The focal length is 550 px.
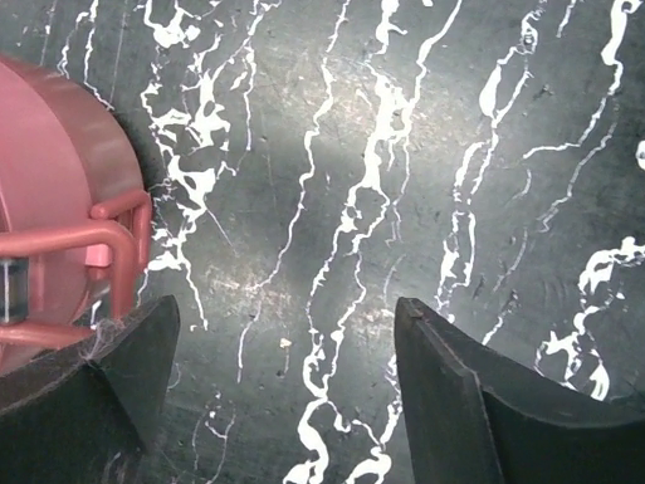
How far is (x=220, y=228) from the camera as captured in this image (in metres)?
0.319

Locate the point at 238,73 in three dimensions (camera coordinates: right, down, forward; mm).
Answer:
(-47, -94, 303)

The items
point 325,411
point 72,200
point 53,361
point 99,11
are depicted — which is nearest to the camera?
point 53,361

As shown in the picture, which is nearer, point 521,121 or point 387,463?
point 521,121

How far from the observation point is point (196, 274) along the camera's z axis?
0.324 metres

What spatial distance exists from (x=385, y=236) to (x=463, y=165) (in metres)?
0.061

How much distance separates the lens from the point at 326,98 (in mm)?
308

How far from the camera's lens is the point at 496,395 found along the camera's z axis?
7.8 cm

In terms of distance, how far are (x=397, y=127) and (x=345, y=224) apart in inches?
2.48

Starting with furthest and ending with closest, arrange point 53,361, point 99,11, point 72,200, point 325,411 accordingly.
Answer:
point 325,411
point 99,11
point 72,200
point 53,361

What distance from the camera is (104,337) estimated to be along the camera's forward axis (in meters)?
0.106

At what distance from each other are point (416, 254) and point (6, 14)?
266mm

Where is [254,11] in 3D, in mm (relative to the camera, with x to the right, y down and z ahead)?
(-37, -126, 298)

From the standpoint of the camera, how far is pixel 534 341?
339 millimetres

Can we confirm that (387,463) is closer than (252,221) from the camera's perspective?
No

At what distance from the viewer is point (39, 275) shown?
153 mm

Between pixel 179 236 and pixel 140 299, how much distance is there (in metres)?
0.046

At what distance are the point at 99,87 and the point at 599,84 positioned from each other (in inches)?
11.11

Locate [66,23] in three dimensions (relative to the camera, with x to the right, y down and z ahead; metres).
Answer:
(-0.141, -0.120, 0.295)

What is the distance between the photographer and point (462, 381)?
8.5 cm

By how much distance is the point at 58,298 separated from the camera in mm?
169

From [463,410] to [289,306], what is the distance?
24.9 centimetres
